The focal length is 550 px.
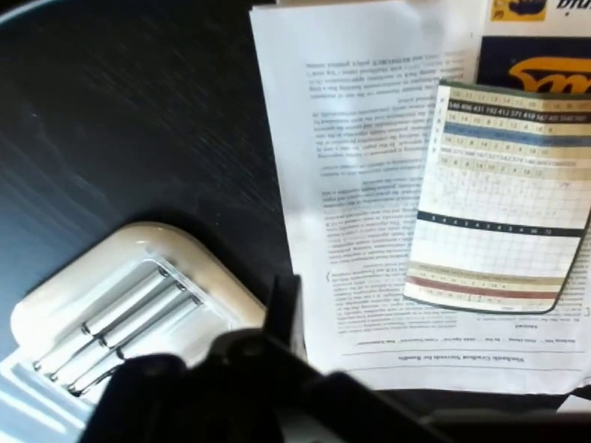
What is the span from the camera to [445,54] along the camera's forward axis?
0.932 feet

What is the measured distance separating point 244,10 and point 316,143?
0.258ft

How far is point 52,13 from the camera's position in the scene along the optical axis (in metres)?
0.306

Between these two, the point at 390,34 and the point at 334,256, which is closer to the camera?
the point at 390,34

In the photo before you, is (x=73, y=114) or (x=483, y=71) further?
(x=73, y=114)

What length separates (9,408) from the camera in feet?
1.613

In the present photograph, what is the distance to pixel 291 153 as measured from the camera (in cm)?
32.2

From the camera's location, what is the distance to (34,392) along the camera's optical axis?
47.5 centimetres

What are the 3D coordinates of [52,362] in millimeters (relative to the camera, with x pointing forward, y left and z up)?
(401, 168, -99)

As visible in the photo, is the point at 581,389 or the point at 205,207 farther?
the point at 581,389

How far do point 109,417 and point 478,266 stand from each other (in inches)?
11.09

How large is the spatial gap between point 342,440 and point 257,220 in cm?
27.5

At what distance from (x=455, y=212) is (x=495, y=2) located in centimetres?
11.6

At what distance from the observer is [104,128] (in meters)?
0.336

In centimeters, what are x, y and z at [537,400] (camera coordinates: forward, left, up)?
(39.8, -18.3, -13.6)

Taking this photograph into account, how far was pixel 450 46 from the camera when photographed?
0.281m

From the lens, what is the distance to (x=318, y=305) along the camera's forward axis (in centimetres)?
37.8
